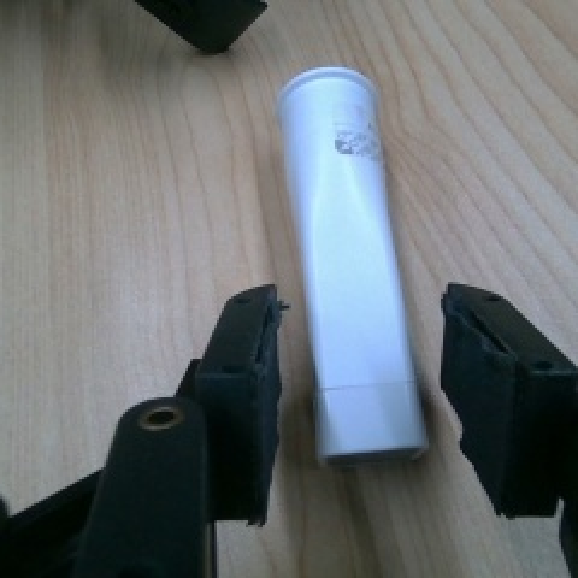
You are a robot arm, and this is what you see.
How wide do my fingers need to spread to hold the white tube at x=352, y=254?
19 millimetres
How far away does the white tube at x=352, y=254 sit from the point where this was shot?
107 millimetres
